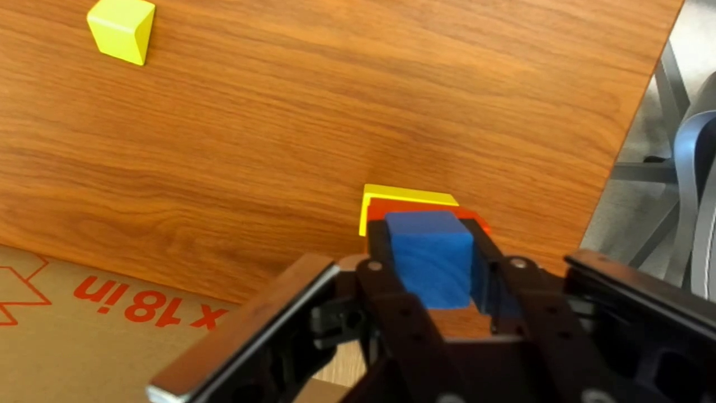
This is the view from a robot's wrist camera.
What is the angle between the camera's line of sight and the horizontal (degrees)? 74 degrees
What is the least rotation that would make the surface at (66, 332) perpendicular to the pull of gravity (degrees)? 77 degrees
